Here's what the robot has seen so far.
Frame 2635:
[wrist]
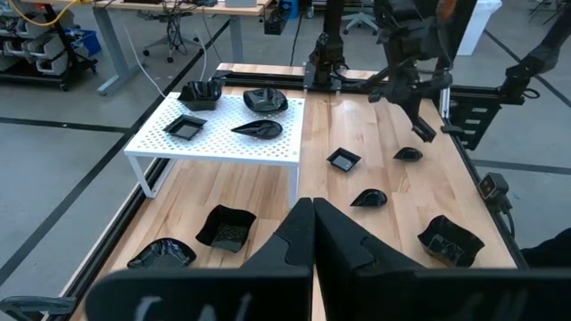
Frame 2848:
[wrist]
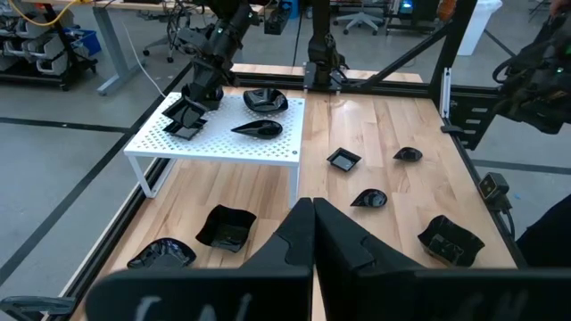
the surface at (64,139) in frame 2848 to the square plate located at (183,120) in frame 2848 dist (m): 2.10
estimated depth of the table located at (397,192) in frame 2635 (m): 0.64
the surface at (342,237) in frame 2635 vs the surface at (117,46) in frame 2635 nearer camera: surface at (342,237) in frame 2635
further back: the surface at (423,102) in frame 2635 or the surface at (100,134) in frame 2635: surface at (100,134) in frame 2635
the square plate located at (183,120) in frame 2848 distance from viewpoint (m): 0.54
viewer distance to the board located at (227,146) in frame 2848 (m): 0.52
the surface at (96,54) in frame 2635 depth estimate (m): 3.16
